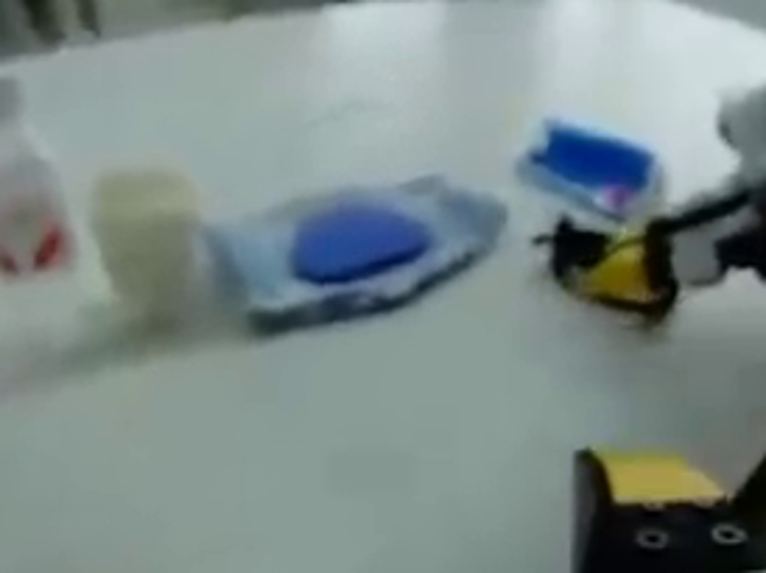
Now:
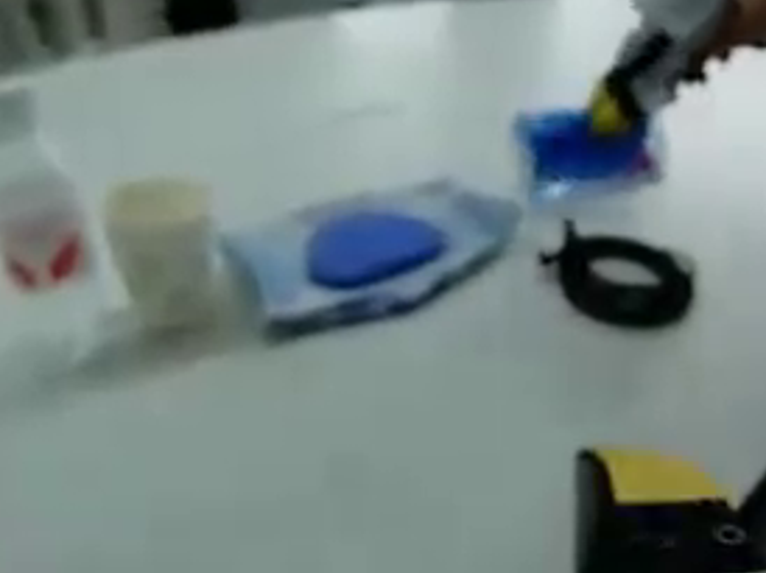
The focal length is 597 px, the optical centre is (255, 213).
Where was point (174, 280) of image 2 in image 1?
[158, 272]
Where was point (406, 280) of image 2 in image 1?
[391, 277]
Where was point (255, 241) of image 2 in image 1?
[240, 235]
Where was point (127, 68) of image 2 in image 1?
[115, 59]
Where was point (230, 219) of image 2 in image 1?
[215, 212]
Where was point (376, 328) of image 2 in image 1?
[360, 324]
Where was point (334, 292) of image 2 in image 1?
[318, 287]
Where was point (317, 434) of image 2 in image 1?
[297, 430]
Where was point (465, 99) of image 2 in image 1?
[455, 96]
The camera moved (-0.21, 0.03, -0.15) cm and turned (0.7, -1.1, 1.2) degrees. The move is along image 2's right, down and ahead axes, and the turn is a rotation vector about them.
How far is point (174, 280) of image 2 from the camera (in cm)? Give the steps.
In image 1: (158, 272)
Lens distortion: small
With the camera's turn undone = (158, 272) rotated by (-0.7, 1.1, -1.2) degrees = (171, 281)
Parallax in x = 171 - 174 = -3 px, too small to triangulate
Estimated depth: about 35.7 cm
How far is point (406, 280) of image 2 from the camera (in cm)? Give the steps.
In image 1: (391, 277)
Lens distortion: small
With the camera's turn undone = (391, 277) rotated by (-0.7, 1.1, -1.2) degrees = (405, 282)
Parallax in y = 282 - 280 = 2 px, too small to triangulate
Estimated depth: about 39.3 cm
